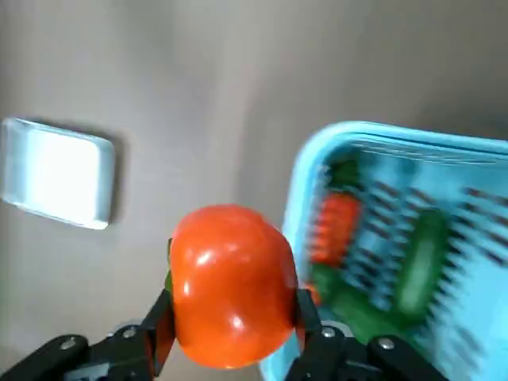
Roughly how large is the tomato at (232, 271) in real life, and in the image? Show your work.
Physical size: about 7.6 cm
Opposite edges: (227, 205), (241, 366)
Apparent size = sqrt((241 - 227)^2 + (366 - 205)^2) = 162 px
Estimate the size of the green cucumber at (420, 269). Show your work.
Physical size: about 14.2 cm
Opposite edges: (404, 326), (438, 210)
Apparent size = sqrt((438 - 404)^2 + (326 - 210)^2) = 121 px
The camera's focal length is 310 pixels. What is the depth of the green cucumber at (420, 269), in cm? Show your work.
Distance from the camera = focal length * physical size / apparent size = 310 * 14.2 / 121 = 36.4 cm
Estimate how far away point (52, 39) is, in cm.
48.3
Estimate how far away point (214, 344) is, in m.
0.134
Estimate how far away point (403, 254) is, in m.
0.373
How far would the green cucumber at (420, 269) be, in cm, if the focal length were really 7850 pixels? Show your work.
Distance from the camera = focal length * physical size / apparent size = 7850 * 14.2 / 121 = 921.2 cm
